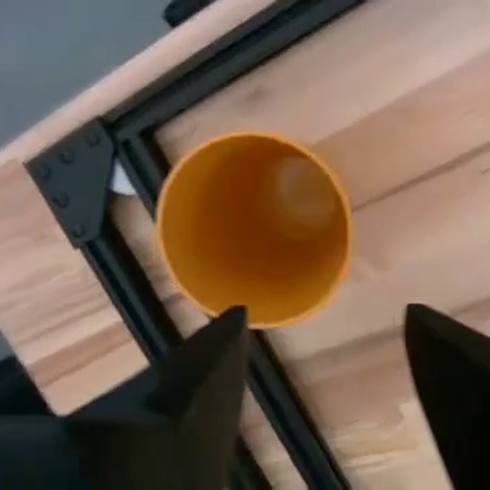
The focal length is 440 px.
Describe the move, relative to the hand, that would put the fingertips at the black frame rail seen at (191, 82).
Answer:
2.6in left, 2.3in up and 6.7in forward
Distance the end effector must still advance to draw level with the yellow-orange cup seen at (252, 223)?
Answer:
5.9in
Quick one: lateral offset from the jaws to the yellow-orange cup seen at (252, 223)?
Answer:
1.3in left
